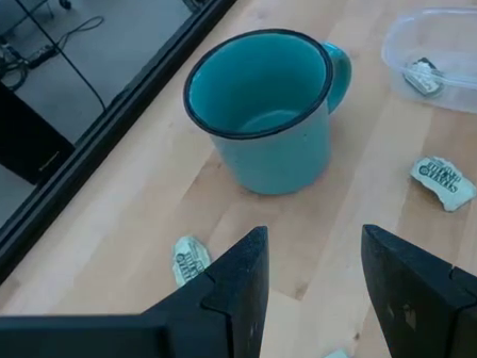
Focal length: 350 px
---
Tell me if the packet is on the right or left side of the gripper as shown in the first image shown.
right

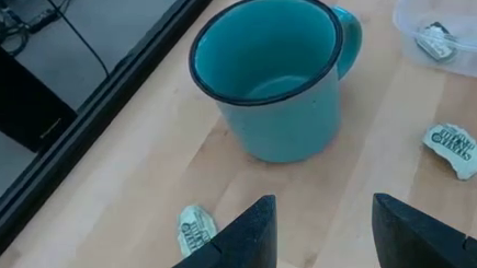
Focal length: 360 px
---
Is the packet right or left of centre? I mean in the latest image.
right

